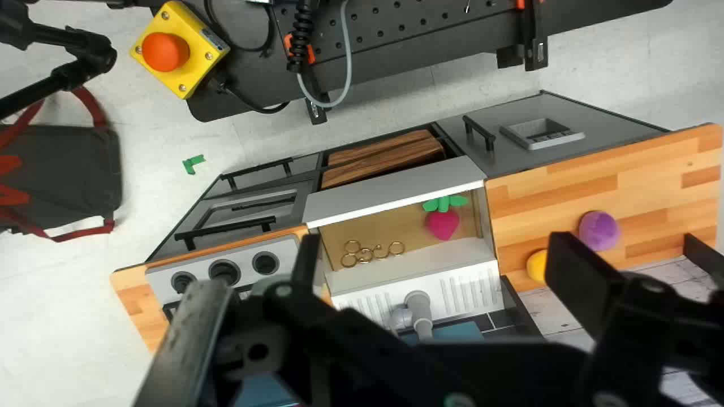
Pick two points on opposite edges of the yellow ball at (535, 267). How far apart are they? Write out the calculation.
True size ≈ 5.5 cm
Endpoints: (534, 280), (537, 251)
Size in the image = √((537 - 534)² + (280 - 251)²) = 29 px
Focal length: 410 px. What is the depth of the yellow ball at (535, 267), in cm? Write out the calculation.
Depth = focal length · true size / size in the image = 410 · 5.5 / 29 = 77.8 cm
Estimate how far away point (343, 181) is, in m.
0.990
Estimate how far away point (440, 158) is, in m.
1.016
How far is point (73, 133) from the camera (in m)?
1.200
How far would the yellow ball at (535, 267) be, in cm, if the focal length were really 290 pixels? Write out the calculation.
Depth = focal length · true size / size in the image = 290 · 5.5 / 29 = 55.0 cm
